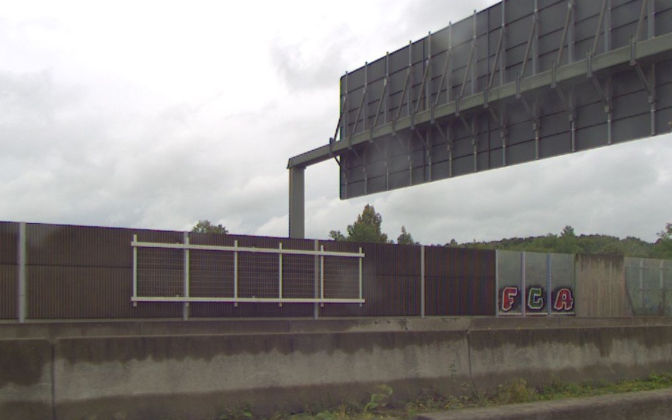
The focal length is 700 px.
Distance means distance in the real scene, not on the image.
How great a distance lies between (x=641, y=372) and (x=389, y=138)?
50.7 feet

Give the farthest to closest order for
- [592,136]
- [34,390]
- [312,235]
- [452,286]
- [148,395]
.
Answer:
[452,286] > [312,235] > [592,136] > [148,395] > [34,390]

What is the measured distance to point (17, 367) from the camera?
6776mm

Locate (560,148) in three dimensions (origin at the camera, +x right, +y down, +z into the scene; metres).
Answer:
(6.24, -1.61, 20.40)

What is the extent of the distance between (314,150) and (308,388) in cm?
2124

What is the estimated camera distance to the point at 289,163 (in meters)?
31.0

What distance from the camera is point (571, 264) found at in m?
39.0

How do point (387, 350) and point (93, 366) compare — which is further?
point (387, 350)

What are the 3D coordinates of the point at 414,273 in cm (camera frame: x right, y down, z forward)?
(364, 290, 3303)

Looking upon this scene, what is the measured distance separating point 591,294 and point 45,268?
94.6ft

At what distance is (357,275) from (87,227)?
12015mm

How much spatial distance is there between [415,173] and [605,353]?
44.6 ft

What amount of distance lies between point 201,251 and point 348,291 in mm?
7201

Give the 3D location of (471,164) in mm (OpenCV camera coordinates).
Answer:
(4278, -1361, 23000)

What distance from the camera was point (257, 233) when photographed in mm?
28300

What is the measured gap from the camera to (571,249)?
39.2 metres

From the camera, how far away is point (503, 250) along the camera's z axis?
120 ft

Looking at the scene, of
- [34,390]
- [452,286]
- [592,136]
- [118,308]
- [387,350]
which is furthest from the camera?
[452,286]

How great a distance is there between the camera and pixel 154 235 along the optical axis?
25.7 meters

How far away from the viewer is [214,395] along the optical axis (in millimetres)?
7857

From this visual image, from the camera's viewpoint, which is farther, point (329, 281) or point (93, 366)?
point (329, 281)

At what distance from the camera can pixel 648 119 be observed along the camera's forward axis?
1833cm

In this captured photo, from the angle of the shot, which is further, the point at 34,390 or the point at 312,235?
the point at 312,235
